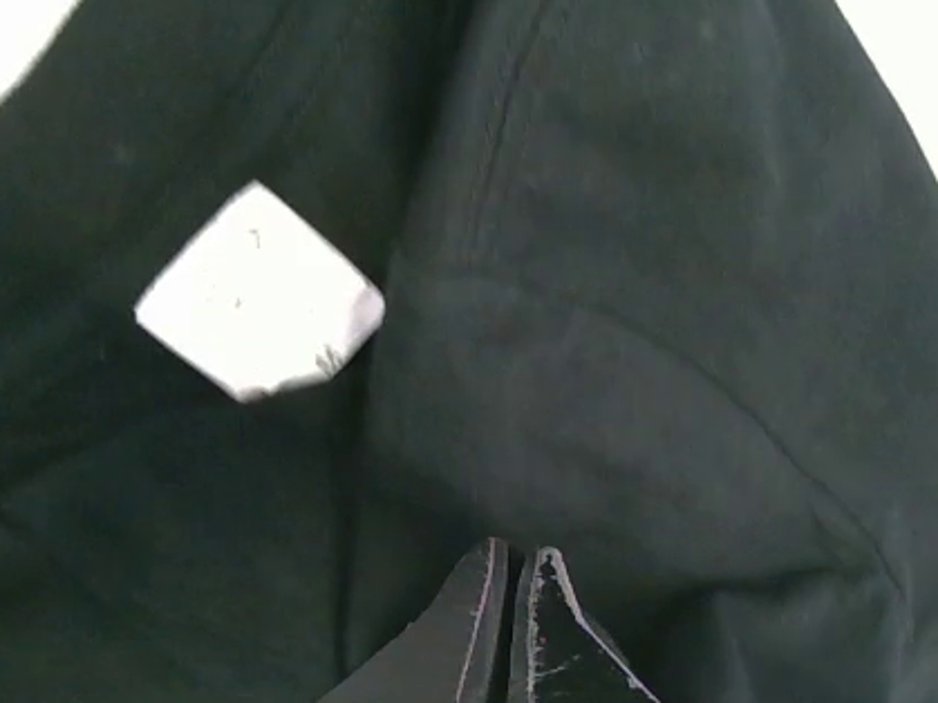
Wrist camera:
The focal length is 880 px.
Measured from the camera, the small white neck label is 14.5 cm away.
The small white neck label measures 3.3 cm across.
